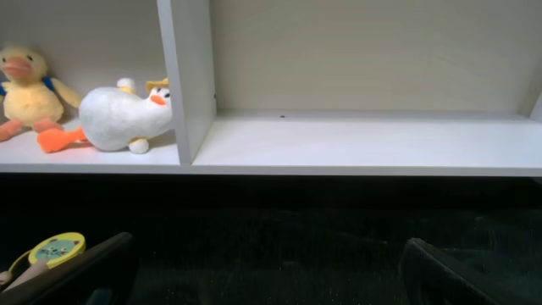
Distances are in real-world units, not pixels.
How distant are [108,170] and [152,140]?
6.9cm

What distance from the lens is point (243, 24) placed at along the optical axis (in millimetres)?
415

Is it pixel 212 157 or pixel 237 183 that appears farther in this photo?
pixel 237 183

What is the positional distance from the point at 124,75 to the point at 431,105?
1.684 ft

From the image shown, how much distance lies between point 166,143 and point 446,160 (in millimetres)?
353

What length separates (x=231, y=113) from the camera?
1.531 feet

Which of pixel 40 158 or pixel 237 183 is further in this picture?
pixel 237 183

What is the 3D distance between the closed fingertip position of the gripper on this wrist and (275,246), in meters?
0.235

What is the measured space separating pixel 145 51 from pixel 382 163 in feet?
1.225

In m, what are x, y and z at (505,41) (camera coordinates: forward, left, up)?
(0.432, -0.369, 0.178)

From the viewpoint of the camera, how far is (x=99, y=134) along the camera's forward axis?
1.069 feet

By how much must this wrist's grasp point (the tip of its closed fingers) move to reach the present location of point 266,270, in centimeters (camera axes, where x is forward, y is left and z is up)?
(19.5, 0.4, -9.2)

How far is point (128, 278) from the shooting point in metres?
0.090

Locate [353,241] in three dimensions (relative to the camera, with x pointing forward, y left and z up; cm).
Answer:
(32.7, -9.9, -10.2)

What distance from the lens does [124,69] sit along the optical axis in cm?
43.1

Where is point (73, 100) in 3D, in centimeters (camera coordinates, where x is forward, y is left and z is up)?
(41.2, 29.4, 8.2)

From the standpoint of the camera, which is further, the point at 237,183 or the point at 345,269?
the point at 237,183

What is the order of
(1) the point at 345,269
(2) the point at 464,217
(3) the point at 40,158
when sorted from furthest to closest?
(2) the point at 464,217 → (3) the point at 40,158 → (1) the point at 345,269

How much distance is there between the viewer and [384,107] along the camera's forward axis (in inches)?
18.87

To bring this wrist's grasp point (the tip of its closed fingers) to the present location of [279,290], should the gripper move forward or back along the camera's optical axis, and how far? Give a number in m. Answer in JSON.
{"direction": "forward", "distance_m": 0.175}

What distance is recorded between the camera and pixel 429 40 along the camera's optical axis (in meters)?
0.429

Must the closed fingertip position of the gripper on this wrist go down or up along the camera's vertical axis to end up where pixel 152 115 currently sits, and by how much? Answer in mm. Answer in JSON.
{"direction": "up", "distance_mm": 78}

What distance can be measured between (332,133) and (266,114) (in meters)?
0.119

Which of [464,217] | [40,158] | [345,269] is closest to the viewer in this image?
[345,269]

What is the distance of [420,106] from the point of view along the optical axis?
47.9 cm

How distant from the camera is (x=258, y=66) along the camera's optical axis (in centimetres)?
44.4

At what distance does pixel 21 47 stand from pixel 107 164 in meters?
0.216
